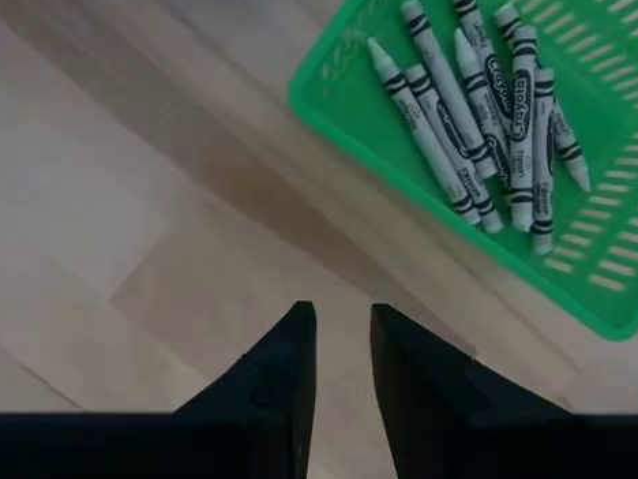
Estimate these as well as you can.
**Question:** Please tell me the depth of pixel 150,378 as seen from the camera.
**Answer:** Around 20.1 centimeters.

**Question:** Tell me how far into the scene pixel 386,217 sits, measured from the camera.
**Answer:** Around 20.7 centimeters.

**Question:** What's the camera depth reading for pixel 81,15?
**Answer:** Around 17.9 centimeters.

**Question:** Looking at this photo, what's the depth of pixel 14,378?
**Answer:** Around 19.3 centimeters.

**Question:** How far is pixel 372,265 from where the picture was taken?
**Answer:** Around 20.9 centimeters.

